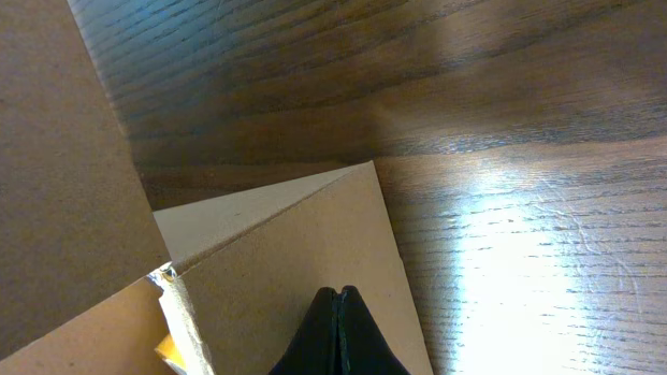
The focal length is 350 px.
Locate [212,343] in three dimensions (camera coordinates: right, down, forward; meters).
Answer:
(-0.026, 0.034, 0.075)

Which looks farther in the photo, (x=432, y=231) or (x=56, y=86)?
(x=432, y=231)

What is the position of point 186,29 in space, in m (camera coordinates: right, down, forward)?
(-0.075, -0.081, 0.177)

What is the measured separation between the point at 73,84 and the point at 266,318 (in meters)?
0.07

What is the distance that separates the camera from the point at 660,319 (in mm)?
115

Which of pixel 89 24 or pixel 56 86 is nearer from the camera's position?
pixel 56 86

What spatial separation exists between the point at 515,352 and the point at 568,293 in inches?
1.39

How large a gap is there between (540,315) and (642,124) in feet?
0.25

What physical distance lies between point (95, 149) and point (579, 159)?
0.13 m

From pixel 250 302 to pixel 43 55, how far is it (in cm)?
6.4

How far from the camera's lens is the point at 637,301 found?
117 mm

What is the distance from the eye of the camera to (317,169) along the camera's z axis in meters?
0.16

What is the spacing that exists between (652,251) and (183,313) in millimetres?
139

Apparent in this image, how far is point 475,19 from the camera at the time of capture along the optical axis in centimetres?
11.6

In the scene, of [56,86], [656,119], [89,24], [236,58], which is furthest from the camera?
[89,24]

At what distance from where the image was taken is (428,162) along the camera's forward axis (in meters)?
0.14

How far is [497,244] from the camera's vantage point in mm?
133

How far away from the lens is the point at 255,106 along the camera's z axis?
0.17 m

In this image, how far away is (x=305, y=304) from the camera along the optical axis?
10.0cm

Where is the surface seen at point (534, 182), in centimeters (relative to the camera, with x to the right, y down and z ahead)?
(7.0, -0.2, 12.1)

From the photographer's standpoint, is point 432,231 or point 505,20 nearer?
point 505,20

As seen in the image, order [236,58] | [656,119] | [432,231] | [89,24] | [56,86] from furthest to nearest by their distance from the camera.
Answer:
[89,24] > [236,58] > [432,231] > [656,119] > [56,86]

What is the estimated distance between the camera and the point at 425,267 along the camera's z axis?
5.94 inches
